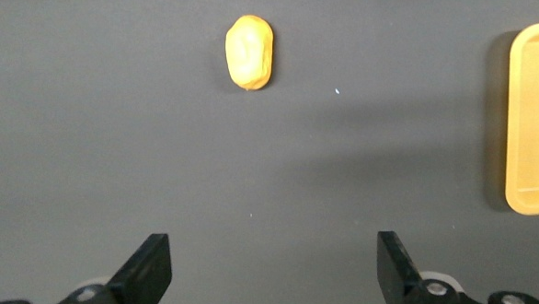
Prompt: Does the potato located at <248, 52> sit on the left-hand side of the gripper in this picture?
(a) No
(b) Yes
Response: b

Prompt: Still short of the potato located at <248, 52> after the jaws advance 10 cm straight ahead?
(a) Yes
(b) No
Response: a

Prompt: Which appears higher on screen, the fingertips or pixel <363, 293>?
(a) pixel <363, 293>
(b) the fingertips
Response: b

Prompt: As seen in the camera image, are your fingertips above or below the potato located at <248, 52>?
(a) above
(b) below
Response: b

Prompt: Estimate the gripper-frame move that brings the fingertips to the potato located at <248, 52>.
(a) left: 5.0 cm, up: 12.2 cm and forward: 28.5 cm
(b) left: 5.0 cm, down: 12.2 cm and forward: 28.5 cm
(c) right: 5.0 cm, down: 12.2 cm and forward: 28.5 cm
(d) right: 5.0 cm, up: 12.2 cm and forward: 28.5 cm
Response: a

